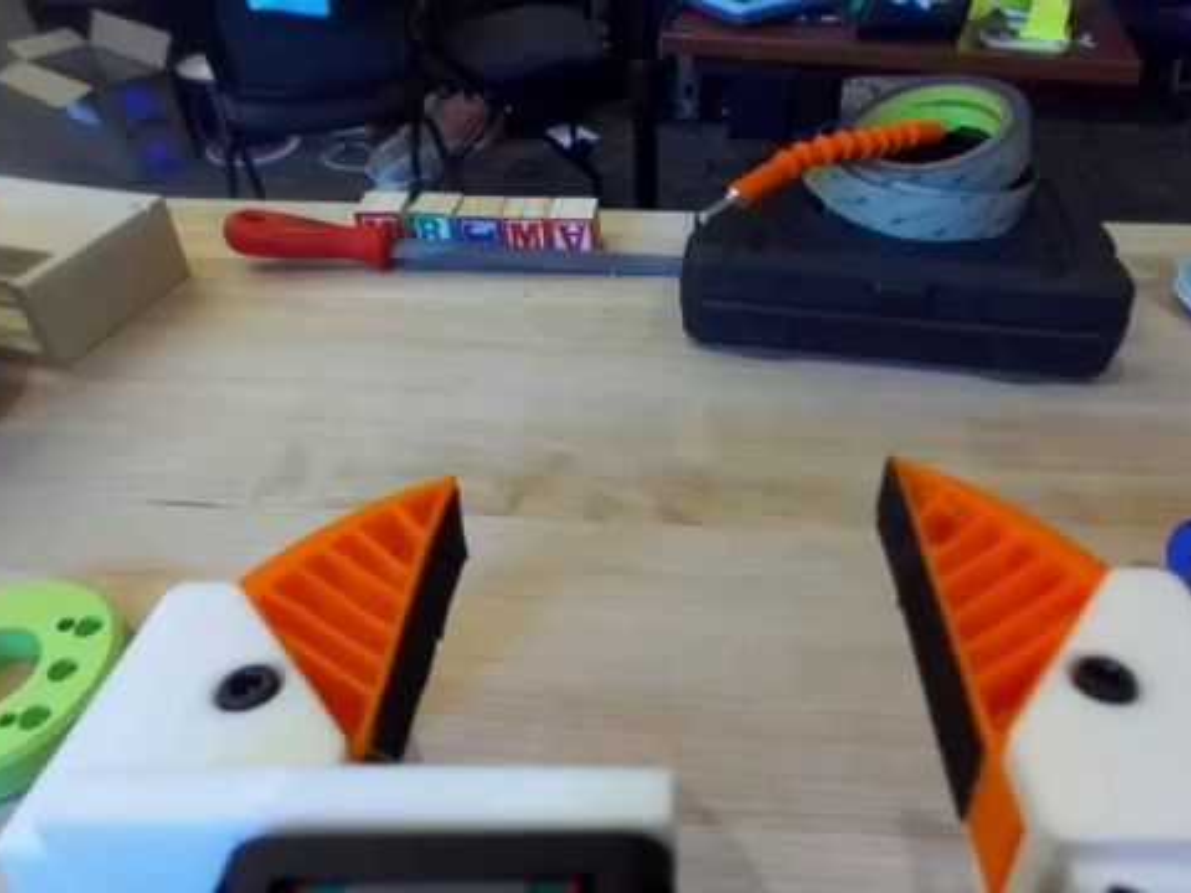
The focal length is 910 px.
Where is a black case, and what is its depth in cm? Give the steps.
Pixel: (805, 284)
Opposite edges: (688, 245), (1133, 285)
Size in pixels = sqrt((1133 - 688)**2 + (285 - 245)**2) = 447 px
Real size ~ 22.5 cm
Distance = focal length * real size / size in pixels = 910 * 22.5 / 447 = 45.8 cm
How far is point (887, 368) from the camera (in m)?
0.499
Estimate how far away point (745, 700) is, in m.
0.335
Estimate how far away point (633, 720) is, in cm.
32.8
